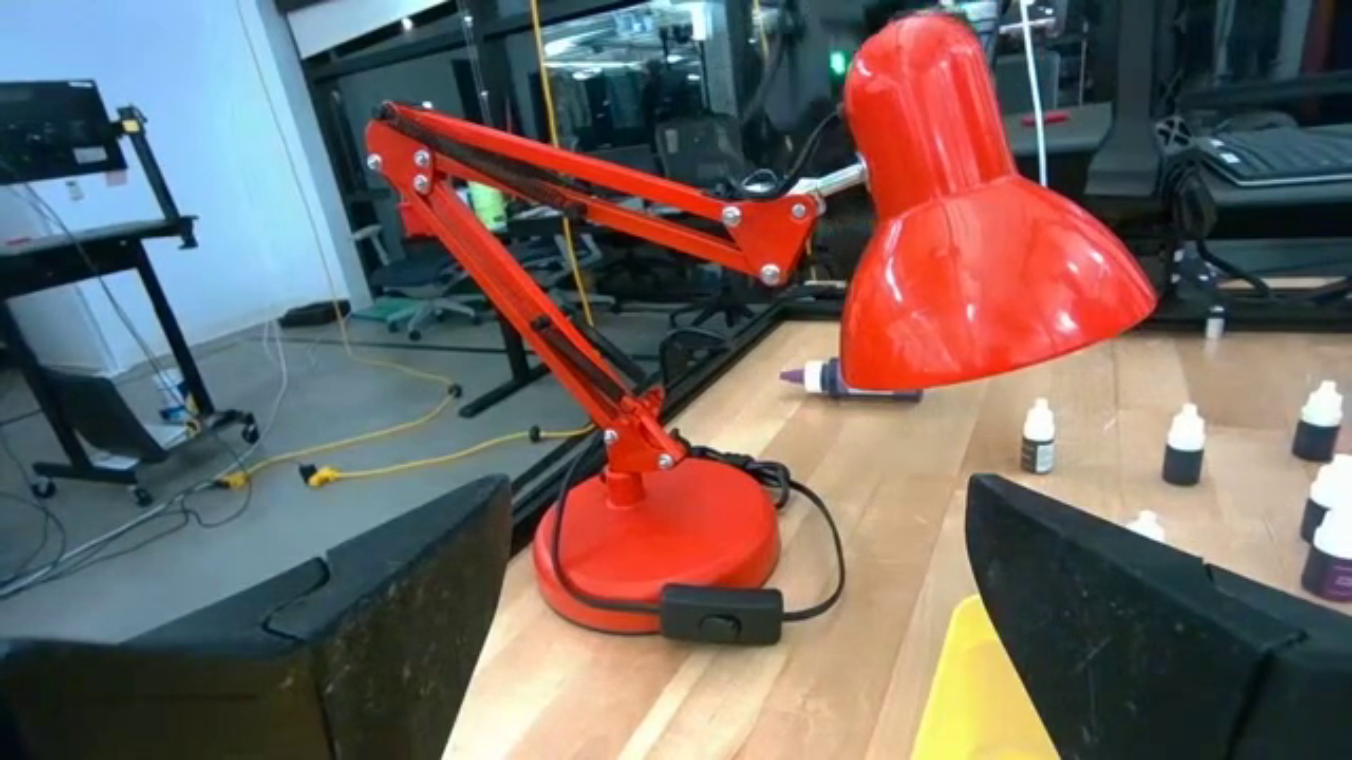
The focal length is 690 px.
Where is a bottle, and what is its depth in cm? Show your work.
Pixel: (1040, 423)
Edge pixels: (1037, 400), (1037, 473)
Apparent size = 473 - 400 = 73 px
True size ≈ 4.8 cm
Distance = focal length * true size / apparent size = 690 * 4.8 / 73 = 45.4 cm
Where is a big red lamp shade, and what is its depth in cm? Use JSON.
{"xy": [998, 283], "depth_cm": 24.0}
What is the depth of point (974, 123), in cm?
25.3
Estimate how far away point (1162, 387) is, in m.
0.528
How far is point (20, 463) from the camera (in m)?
2.683
